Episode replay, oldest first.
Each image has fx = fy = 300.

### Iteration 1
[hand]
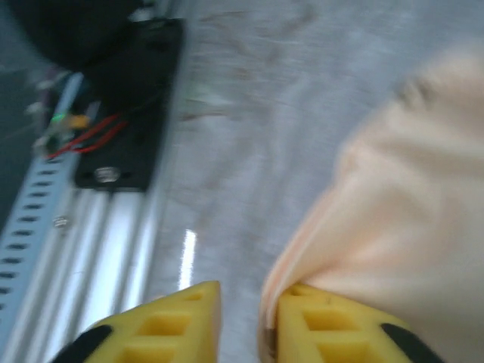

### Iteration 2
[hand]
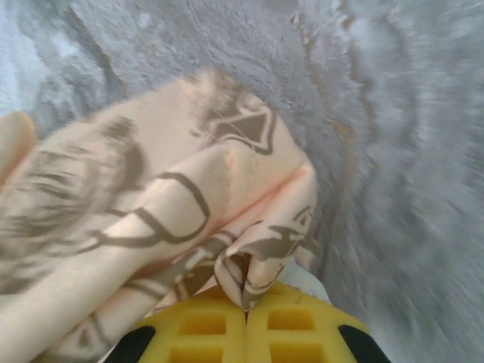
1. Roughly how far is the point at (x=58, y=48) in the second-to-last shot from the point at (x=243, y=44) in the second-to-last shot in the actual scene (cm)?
17.2 cm
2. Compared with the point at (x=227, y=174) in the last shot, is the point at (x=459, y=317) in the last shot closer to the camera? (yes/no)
no

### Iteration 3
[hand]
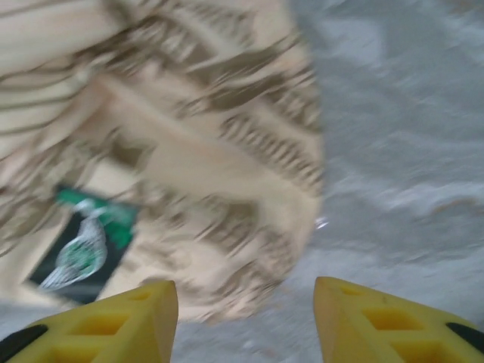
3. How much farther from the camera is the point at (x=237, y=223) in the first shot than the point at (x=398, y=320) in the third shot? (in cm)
14.4 cm
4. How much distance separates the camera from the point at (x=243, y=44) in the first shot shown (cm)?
29.5 cm
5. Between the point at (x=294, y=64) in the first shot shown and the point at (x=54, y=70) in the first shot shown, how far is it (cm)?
25.5 cm
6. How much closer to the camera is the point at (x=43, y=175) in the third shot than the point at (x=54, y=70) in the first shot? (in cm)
17.6 cm
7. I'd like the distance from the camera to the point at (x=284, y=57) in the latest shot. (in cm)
13.6 cm
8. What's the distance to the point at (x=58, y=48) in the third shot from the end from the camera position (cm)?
17.9 cm
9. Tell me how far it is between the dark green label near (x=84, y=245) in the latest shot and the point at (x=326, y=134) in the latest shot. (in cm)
13.4 cm
